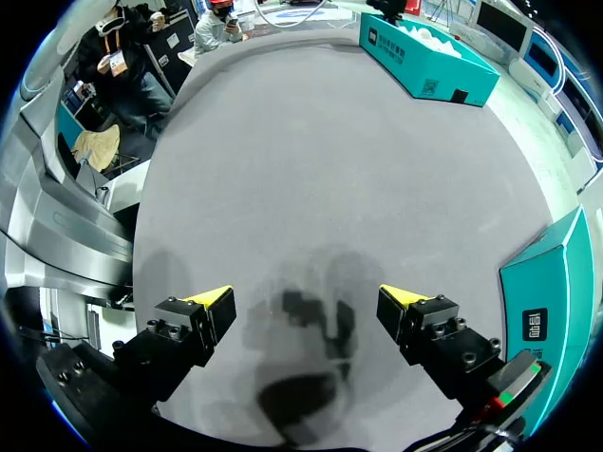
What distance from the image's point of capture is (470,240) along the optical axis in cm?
22.9

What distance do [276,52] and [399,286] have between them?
715 millimetres

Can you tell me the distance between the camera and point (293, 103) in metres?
0.353

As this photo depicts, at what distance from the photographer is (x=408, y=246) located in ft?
0.787

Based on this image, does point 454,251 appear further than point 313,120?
No

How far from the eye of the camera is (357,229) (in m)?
0.255

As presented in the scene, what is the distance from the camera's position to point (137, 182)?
2.035ft

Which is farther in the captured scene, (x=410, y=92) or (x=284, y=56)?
(x=284, y=56)

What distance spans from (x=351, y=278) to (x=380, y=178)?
0.151 metres

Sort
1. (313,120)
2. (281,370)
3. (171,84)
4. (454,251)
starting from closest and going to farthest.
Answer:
1. (281,370)
2. (454,251)
3. (313,120)
4. (171,84)

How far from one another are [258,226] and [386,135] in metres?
0.264

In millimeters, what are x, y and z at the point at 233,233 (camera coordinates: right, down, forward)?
(-95, 10, 269)

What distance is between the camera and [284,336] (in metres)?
0.218

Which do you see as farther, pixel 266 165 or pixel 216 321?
pixel 266 165

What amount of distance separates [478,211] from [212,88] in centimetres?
67.5

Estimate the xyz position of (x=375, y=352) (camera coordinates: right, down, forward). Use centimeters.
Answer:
(8.9, 15.7, 19.9)

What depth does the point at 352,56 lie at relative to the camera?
0.428 m

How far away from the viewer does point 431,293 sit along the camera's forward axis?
214 mm

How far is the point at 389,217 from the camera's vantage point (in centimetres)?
25.6

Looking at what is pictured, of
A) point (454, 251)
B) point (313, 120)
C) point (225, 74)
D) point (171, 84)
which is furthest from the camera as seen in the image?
point (171, 84)

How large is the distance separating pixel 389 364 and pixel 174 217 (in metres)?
0.384

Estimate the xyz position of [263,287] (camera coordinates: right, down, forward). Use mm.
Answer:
(-48, 77, 241)

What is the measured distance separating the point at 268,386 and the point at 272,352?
0.174ft
